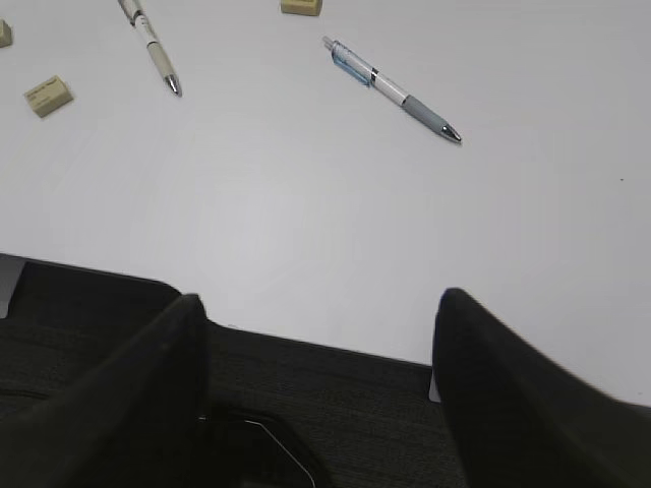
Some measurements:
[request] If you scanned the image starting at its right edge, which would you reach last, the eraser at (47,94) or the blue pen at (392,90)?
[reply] The eraser.
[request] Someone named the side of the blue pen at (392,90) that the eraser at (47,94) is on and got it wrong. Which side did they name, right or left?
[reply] Right.
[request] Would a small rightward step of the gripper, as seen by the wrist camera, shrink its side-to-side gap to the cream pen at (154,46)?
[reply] No.
